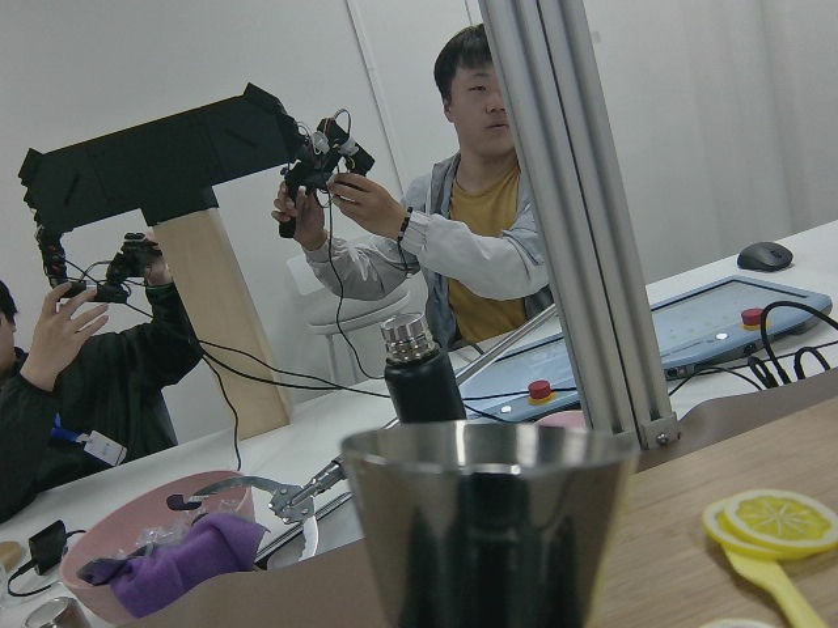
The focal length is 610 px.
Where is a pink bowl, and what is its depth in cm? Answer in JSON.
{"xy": [118, 530], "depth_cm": 68.6}
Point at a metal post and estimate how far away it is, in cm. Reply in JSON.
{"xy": [540, 38], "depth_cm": 39.9}
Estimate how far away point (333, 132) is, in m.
1.040
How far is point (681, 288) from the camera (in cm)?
112.6
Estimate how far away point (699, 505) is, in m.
0.380
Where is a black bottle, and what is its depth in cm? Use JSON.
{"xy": [420, 380], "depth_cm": 59.6}
